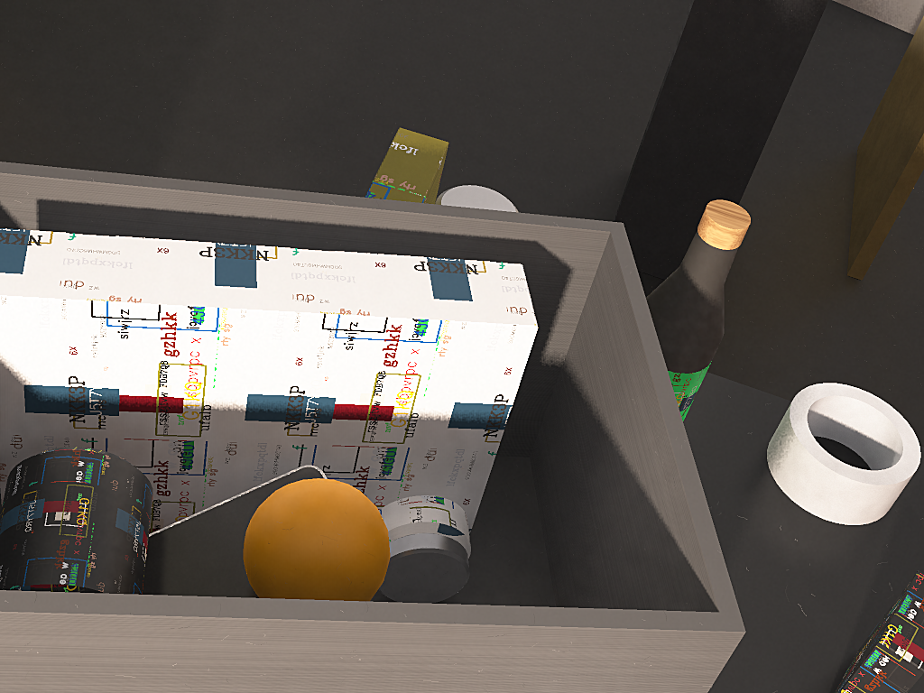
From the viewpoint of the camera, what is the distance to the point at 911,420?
7.569 ft

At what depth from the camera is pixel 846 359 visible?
2.40 metres

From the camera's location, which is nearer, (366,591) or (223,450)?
(366,591)

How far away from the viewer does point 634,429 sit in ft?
2.34

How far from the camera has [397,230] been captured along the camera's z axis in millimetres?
765

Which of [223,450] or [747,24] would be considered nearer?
[223,450]

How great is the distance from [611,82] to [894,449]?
83.36 inches

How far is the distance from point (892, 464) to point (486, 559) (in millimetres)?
339

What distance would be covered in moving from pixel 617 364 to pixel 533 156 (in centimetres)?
197.2

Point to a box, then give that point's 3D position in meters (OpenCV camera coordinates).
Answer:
[259, 364], at (-0.112, 0.010, 0.696)

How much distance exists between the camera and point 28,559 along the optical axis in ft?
2.01

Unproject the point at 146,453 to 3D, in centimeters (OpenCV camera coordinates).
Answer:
(-18.5, 6.3, 73.6)

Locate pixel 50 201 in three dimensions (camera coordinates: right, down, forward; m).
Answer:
(-0.238, -0.084, 0.725)

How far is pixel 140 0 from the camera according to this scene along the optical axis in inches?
110.72

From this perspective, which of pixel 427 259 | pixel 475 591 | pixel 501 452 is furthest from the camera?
pixel 501 452

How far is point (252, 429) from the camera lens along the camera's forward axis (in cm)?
73.3

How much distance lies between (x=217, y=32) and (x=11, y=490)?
2.29m

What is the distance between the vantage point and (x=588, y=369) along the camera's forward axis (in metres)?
0.81
